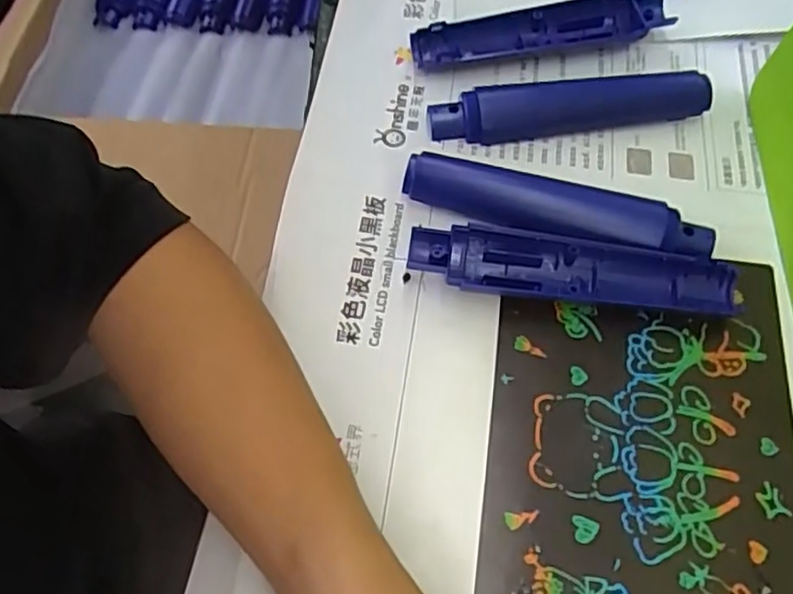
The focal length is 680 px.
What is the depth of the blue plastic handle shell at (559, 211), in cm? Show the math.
Opposite edges: (403, 176), (714, 242)
Physical size: about 17.3 cm
Size in pixels = sqrt((714 - 403)^2 + (242 - 176)^2) = 318 px
Distance from the camera = focal length * physical size / size in pixels = 680 * 17.3 / 318 = 37.0 cm
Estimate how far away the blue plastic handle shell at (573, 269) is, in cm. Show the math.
Opposite edges: (409, 248), (740, 295)
Physical size: about 17.4 cm
Size in pixels = sqrt((740 - 409)^2 + (295 - 248)^2) = 334 px
Distance from the camera = focal length * physical size / size in pixels = 680 * 17.4 / 334 = 35.4 cm
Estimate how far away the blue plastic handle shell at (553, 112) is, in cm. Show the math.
Opposite edges: (427, 121), (713, 96)
Physical size: about 17.1 cm
Size in pixels = sqrt((713 - 427)^2 + (121 - 96)^2) = 287 px
Distance from the camera = focal length * physical size / size in pixels = 680 * 17.1 / 287 = 40.5 cm
